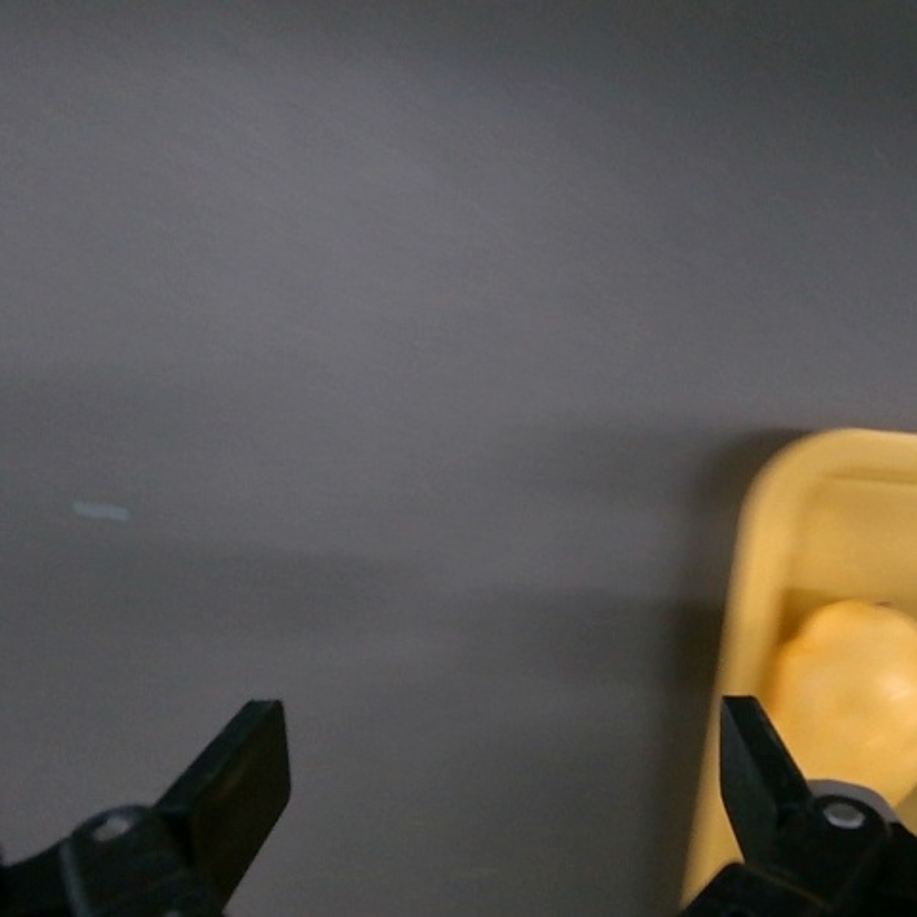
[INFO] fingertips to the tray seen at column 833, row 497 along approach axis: 12.4 cm
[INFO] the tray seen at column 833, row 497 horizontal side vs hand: right
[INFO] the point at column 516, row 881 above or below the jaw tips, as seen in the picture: below
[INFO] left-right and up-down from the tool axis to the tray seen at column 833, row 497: right: 11.9 cm, then up: 4.0 cm
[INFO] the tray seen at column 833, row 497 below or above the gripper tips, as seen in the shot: above
